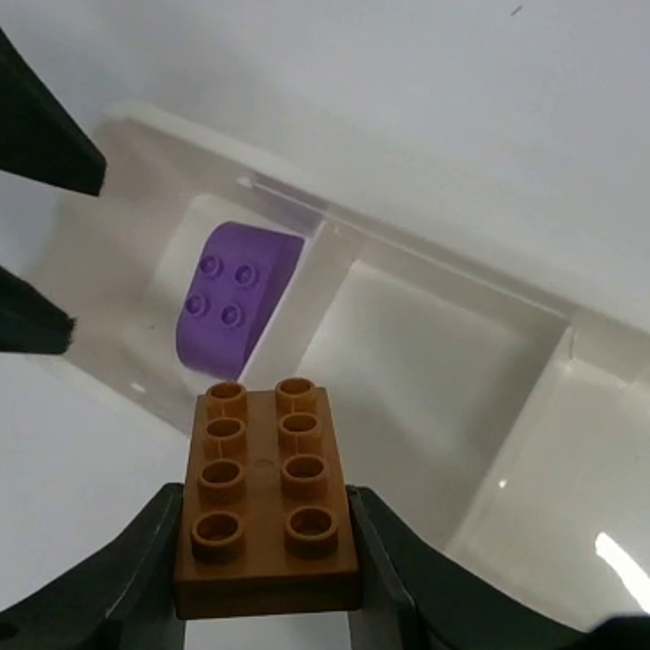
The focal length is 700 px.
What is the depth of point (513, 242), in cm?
24.8
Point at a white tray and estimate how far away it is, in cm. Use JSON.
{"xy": [606, 464], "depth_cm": 22.7}
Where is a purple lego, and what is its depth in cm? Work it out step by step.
Location: (245, 265)
Edges: (208, 372), (260, 228)
Apparent span = √((260 − 208)² + (372 − 228)²) = 153 px
Actual span ≈ 6.0 cm
Depth = focal length × actual span ÷ apparent span = 700 × 6.0 ÷ 153 = 27.5 cm
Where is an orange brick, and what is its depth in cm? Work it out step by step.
Location: (265, 543)
Edges: (184, 502), (344, 493)
Apparent span = √((344 − 184)² + (502 − 493)²) = 160 px
Actual span ≈ 3.0 cm
Depth = focal length × actual span ÷ apparent span = 700 × 3.0 ÷ 160 = 13.1 cm
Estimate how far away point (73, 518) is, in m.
0.303
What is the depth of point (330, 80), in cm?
28.3
